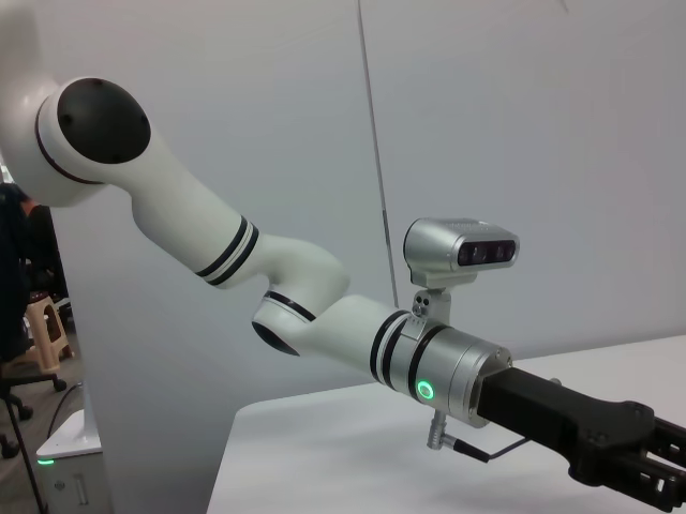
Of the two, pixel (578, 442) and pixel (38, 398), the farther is pixel (38, 398).
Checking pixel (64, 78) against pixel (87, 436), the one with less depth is pixel (64, 78).
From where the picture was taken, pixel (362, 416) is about 766 mm away.
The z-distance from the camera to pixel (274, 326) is 580 mm.
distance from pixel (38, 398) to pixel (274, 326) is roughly 4054 mm
